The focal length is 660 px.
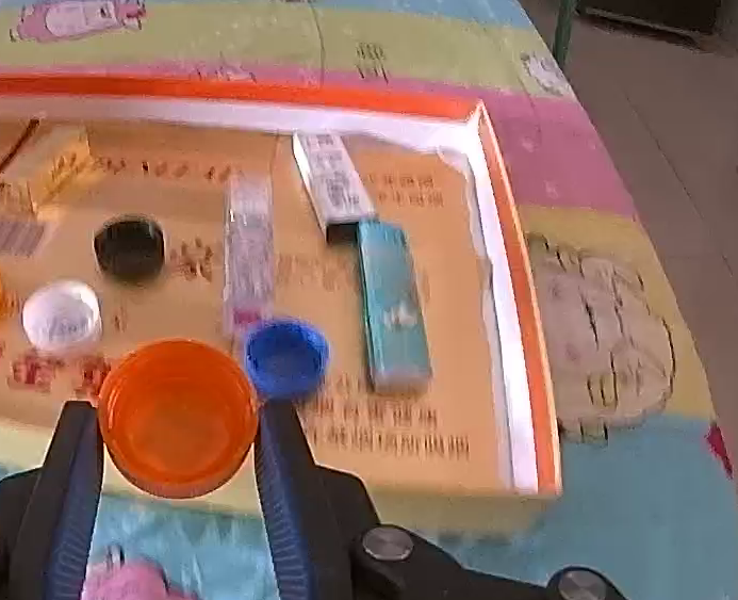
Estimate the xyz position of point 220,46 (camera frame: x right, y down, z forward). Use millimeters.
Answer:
(-101, -183, 438)

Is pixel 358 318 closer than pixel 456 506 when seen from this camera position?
No

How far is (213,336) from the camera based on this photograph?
0.820 ft

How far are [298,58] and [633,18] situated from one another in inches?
80.73

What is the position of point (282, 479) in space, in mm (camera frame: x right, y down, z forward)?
(-12, 27, 96)

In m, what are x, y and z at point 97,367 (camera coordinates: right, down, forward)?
(-0.102, 0.027, 0.232)

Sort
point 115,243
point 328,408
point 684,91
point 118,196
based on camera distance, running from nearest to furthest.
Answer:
point 328,408, point 115,243, point 118,196, point 684,91

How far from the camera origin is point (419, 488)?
18.5 centimetres

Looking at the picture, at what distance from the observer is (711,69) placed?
1.92 m

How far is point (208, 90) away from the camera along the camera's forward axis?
338 mm

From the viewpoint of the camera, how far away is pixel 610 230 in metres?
0.34

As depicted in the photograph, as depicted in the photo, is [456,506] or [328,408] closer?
[456,506]

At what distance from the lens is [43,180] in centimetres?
30.3

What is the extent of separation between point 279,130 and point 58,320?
0.17 m

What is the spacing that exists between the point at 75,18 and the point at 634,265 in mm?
462

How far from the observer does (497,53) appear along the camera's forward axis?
0.48 m

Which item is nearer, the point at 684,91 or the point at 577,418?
the point at 577,418

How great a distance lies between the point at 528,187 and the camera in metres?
0.35

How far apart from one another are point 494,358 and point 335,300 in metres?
0.07

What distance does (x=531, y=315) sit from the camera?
0.24m

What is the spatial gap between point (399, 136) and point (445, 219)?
65mm

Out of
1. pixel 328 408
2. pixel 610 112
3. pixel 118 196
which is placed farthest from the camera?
pixel 610 112

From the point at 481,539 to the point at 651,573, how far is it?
68mm
